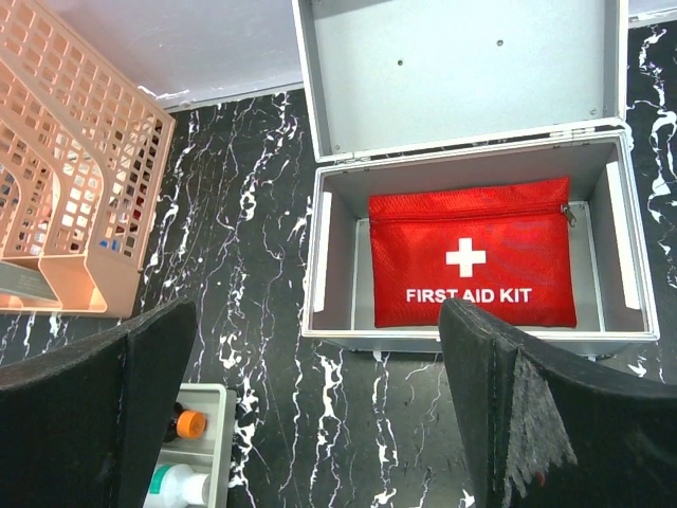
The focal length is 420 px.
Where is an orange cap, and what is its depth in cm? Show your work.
Location: (191, 423)
Opposite edges: (177, 424), (205, 424)
Size in pixels = 205 - 177 = 28 px
True size ~ 3.1 cm
Depth = focal length * true size / size in pixels = 420 * 3.1 / 28 = 46.5 cm
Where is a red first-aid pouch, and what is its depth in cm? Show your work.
Location: (485, 246)
Opposite edges: (374, 262), (568, 252)
Size in pixels = sqrt((568 - 374)**2 + (262 - 252)**2) = 194 px
True size ~ 17.9 cm
Depth = focal length * true size / size in pixels = 420 * 17.9 / 194 = 38.8 cm
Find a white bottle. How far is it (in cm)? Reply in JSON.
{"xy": [177, 487], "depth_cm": 42.7}
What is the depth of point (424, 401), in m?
0.410
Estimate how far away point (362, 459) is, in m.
0.413
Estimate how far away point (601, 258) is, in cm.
36.4
